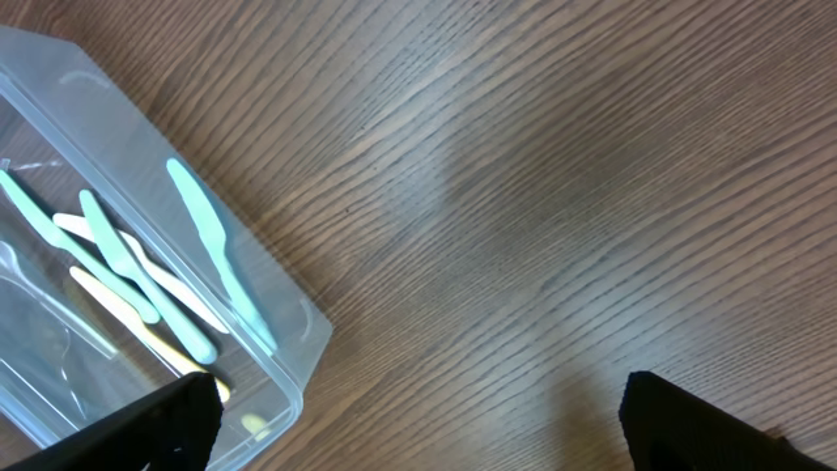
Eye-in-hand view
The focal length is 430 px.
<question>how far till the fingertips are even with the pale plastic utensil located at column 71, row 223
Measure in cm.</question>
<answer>24.9 cm</answer>
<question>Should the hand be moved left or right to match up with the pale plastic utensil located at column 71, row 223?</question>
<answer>left</answer>
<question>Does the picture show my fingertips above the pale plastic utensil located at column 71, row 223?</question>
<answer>no</answer>
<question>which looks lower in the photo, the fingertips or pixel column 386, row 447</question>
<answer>pixel column 386, row 447</answer>
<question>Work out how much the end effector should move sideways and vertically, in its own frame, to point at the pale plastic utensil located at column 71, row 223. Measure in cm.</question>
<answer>28.9 cm left, then 6.6 cm down</answer>
